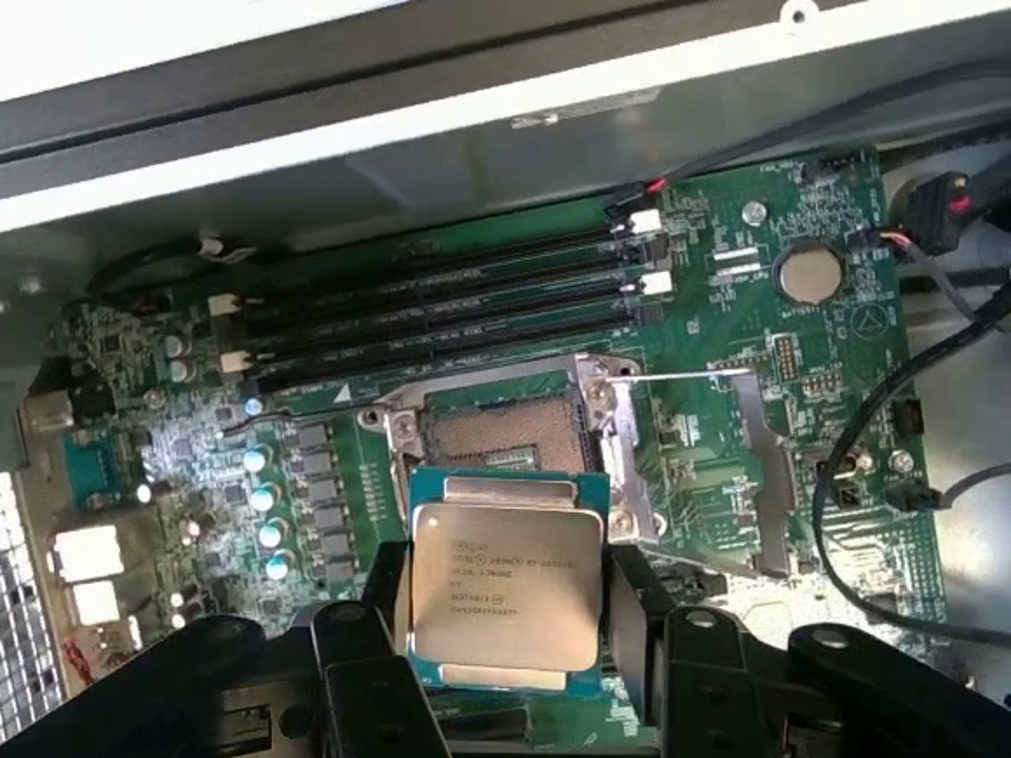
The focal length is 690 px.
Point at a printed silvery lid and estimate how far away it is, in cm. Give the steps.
Pixel: (504, 584)
Opposite edges: (502, 667), (511, 507)
Size in pixels = √((511 - 502)² + (667 - 507)²) = 160 px
Actual size ≈ 3.3 cm
Distance from the camera = focal length × actual size / size in pixels = 690 × 3.3 / 160 = 14.2 cm
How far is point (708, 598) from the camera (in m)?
0.245
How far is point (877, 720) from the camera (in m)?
0.086
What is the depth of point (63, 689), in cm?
23.9
